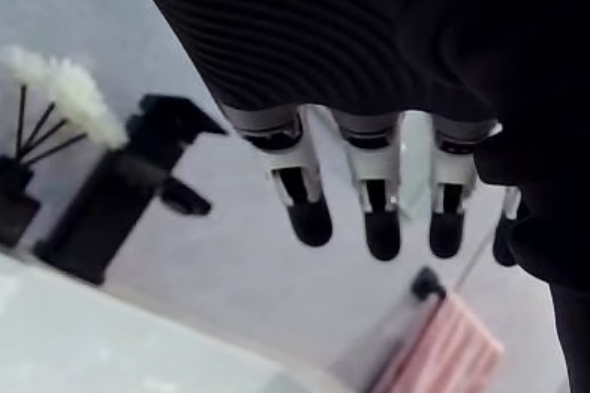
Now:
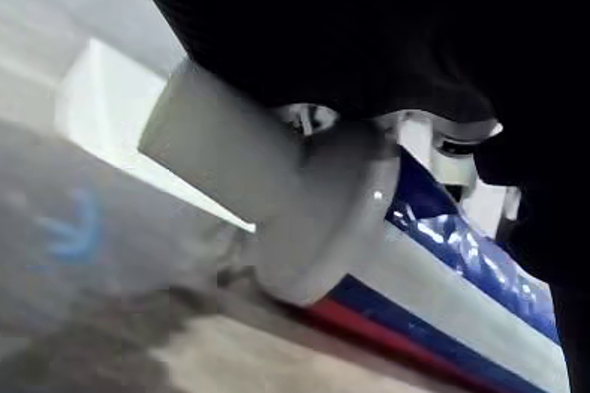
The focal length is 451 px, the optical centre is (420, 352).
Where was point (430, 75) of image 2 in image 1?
on the gripper
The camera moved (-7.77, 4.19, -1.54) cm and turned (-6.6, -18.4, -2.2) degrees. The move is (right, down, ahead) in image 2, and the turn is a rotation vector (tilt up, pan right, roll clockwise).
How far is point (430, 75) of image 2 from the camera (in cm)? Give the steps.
Match in image 1: it moves with the camera, so can't triangulate
Depth ≈ 6.0 cm
